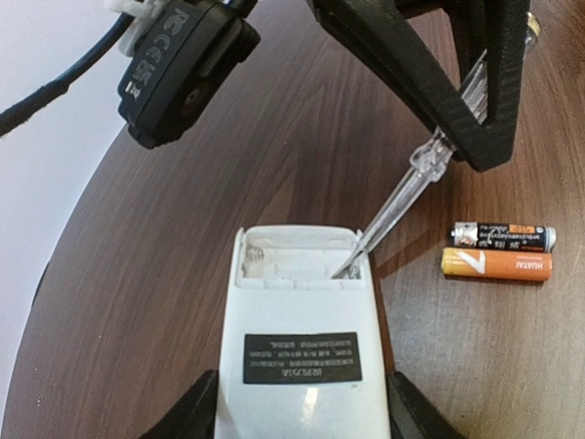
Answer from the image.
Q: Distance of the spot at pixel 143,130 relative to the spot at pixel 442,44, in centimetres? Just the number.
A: 20.9
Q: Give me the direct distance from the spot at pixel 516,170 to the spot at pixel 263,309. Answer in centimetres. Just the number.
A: 12.5
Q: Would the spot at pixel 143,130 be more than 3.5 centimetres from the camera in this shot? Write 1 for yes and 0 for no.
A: 1
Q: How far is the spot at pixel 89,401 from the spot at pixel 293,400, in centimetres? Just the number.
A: 20.8
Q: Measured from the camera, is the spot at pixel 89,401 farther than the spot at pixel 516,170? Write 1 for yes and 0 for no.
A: 1
